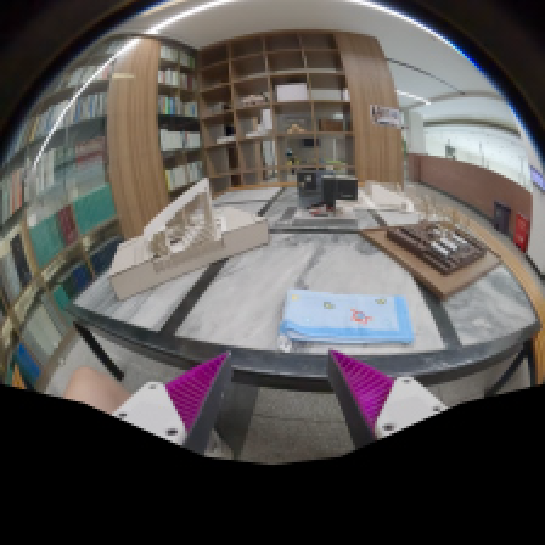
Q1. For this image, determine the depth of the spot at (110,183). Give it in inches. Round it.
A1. approx. 51 inches

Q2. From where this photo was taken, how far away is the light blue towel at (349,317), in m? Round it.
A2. approx. 0.38 meters

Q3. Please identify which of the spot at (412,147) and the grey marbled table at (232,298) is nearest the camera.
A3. the grey marbled table at (232,298)

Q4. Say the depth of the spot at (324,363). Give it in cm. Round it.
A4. approx. 31 centimeters

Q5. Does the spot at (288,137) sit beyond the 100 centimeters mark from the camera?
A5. yes

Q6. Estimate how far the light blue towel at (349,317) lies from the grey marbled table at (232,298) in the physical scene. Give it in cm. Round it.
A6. approx. 27 centimeters

